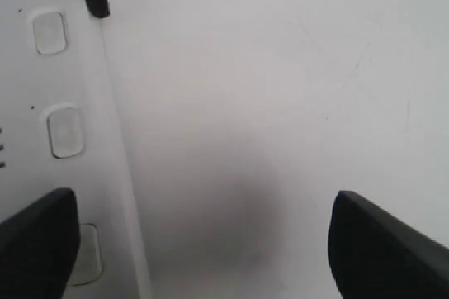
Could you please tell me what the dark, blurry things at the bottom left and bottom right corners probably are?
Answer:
The gripper's fingers
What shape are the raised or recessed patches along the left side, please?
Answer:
Rounded rectangles
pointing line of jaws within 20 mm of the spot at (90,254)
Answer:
Nope
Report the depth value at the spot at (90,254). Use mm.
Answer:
133 mm
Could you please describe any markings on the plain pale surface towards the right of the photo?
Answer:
It has a few faint, thin scratches or scuff lines.
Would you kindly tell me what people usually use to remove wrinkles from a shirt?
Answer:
An iron
